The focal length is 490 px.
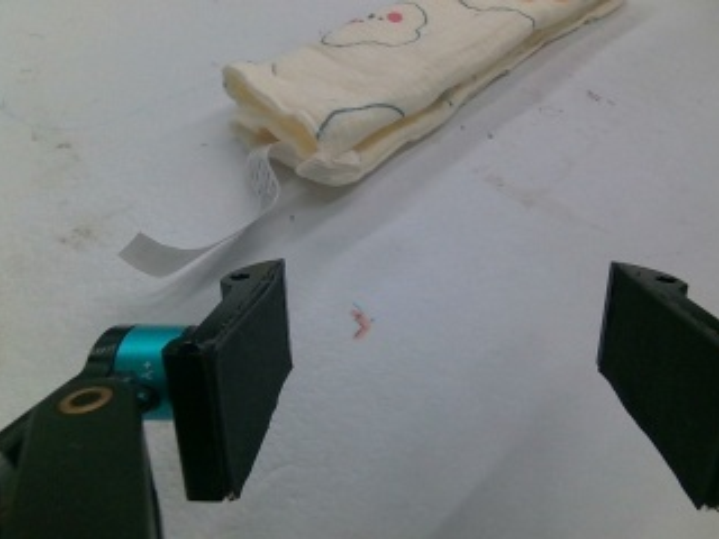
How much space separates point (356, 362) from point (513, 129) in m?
0.146

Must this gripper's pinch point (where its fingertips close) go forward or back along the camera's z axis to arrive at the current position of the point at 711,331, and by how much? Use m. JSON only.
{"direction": "back", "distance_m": 0.042}

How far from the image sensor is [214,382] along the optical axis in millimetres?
72

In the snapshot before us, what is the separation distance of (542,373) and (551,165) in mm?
107

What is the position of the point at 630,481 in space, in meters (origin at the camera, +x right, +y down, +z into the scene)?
(0.078, 0.061, 0.134)

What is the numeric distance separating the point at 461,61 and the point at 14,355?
20.2 centimetres

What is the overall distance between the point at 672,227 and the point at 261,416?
189 mm

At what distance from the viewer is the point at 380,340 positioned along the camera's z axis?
16.0 cm

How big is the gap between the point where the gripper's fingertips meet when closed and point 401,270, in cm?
6.6

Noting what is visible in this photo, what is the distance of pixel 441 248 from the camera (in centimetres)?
18.5

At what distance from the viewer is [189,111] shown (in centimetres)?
23.2

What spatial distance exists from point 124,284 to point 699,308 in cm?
16.6

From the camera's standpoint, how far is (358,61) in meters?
0.217

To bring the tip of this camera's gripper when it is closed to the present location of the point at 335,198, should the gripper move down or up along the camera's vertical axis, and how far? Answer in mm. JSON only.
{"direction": "up", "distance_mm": 36}

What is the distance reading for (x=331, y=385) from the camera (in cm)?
15.1

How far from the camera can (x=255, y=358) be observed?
8.6 cm

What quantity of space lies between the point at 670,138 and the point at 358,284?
0.182 metres

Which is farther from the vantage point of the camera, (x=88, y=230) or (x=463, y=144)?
(x=463, y=144)

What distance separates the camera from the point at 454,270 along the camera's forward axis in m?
0.179

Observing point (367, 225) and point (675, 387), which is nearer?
point (675, 387)

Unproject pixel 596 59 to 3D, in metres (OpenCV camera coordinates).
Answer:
(0.140, -0.124, 0.276)

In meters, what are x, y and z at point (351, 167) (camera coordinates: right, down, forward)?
(-0.002, -0.036, 0.172)

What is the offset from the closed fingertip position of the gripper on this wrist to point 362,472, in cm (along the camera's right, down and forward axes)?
(-1.8, 4.9, 2.3)

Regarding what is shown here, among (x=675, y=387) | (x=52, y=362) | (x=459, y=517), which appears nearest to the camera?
(x=675, y=387)

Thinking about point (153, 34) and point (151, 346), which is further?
point (153, 34)

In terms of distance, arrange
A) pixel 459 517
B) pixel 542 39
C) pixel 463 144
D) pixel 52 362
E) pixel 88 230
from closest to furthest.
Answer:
pixel 459 517 < pixel 52 362 < pixel 88 230 < pixel 463 144 < pixel 542 39

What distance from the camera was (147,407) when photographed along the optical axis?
0.078 m
